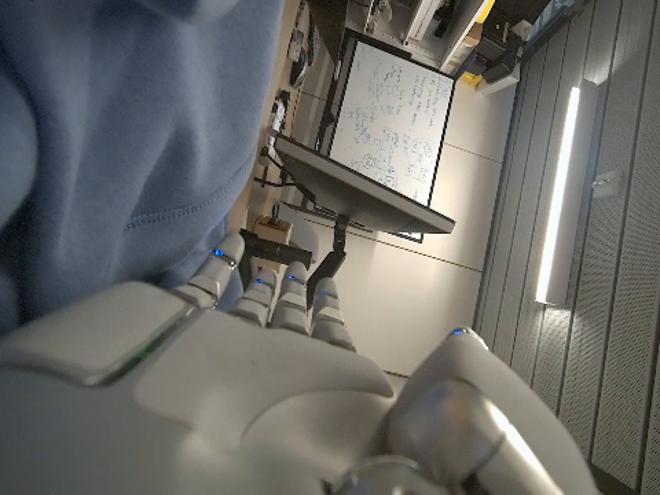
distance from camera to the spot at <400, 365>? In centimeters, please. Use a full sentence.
Measured from the camera, the spot at <400, 365> is 225.9 cm away.

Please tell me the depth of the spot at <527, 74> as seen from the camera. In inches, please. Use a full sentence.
Along the camera's viewing axis, the spot at <527, 74> is 95.0 in out.

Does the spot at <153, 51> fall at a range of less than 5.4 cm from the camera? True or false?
false

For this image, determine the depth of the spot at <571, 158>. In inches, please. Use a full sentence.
Along the camera's viewing axis, the spot at <571, 158> is 65.1 in out.

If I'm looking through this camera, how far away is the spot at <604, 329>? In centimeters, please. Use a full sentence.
The estimated depth of the spot at <604, 329> from the camera is 132.1 cm.

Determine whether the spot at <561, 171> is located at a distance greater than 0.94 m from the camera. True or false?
true

